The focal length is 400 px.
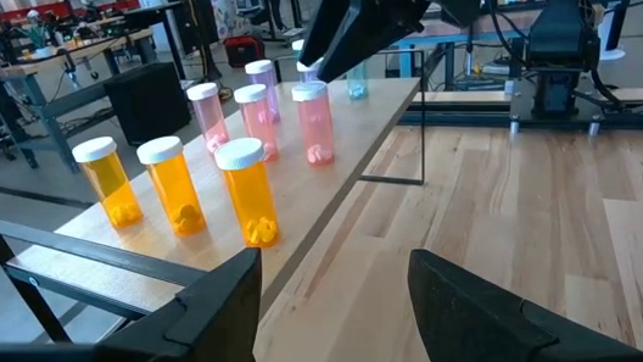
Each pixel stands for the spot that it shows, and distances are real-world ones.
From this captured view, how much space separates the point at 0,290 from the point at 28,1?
9.073ft

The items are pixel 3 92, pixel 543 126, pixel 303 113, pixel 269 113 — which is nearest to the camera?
pixel 303 113

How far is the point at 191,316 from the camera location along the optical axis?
6.4 cm

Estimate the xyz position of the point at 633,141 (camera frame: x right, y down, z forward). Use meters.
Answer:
(0.442, -0.055, 0.572)

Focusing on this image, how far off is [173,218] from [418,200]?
1.158 ft

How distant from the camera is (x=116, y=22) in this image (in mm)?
3517

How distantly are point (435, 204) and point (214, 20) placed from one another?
4.867 meters

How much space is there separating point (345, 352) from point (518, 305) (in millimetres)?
293

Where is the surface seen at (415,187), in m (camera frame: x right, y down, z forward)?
(0.130, 0.009, 0.553)

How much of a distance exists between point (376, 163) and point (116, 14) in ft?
12.732

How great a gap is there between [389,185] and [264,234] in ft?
1.176

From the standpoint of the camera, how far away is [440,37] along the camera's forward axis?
1628 millimetres

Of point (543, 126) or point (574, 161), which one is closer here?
point (574, 161)

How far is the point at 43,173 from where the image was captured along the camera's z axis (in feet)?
9.780

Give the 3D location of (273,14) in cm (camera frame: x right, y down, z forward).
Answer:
(-62.4, -213.5, 512.5)

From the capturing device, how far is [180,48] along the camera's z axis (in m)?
4.486

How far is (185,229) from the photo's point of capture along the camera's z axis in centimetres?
25.8

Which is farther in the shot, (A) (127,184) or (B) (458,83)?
(B) (458,83)

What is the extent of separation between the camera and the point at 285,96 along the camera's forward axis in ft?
1.646

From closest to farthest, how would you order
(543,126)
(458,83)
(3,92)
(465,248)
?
(465,248), (543,126), (458,83), (3,92)

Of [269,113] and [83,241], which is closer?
[83,241]

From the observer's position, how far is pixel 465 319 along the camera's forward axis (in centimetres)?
7.7

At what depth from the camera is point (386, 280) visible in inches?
15.94
